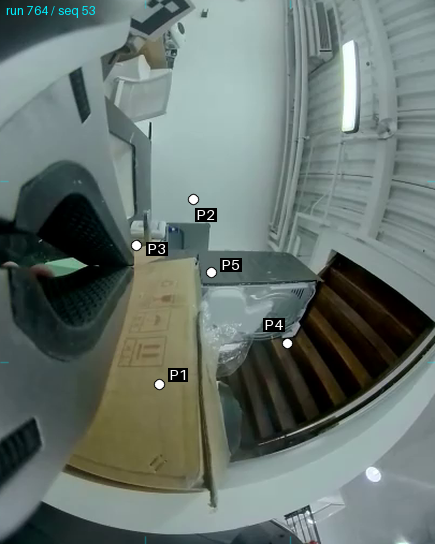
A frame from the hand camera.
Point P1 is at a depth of 17.3 cm.
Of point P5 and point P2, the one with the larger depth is point P2.
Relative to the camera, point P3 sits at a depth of 52.2 cm.
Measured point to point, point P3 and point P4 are 185.3 cm apart.
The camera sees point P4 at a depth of 171.1 cm.
